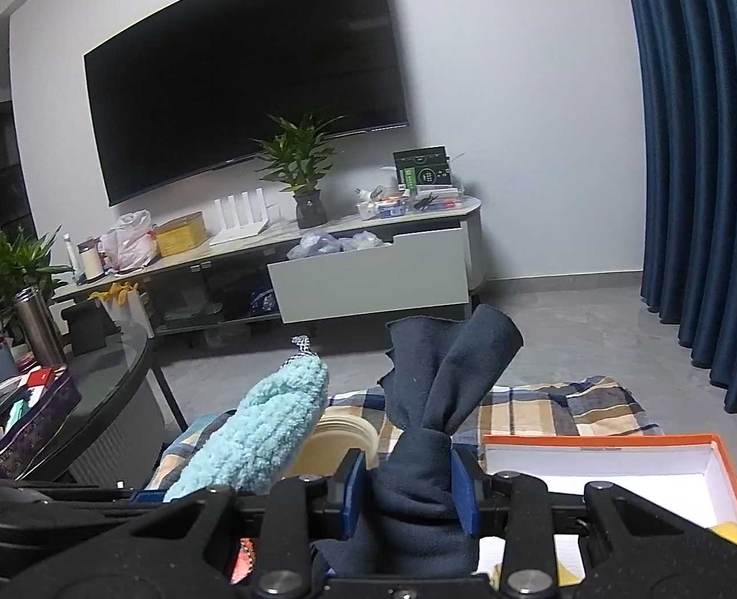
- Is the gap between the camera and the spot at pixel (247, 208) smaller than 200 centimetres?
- yes
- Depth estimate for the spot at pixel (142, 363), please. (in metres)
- around 0.698 metres
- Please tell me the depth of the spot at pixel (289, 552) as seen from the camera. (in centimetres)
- around 6.2 centimetres
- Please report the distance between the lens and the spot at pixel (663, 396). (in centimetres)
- around 94.4 centimetres
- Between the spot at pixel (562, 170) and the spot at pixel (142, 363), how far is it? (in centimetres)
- around 150.8 centimetres
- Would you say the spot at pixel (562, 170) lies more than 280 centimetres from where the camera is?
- no
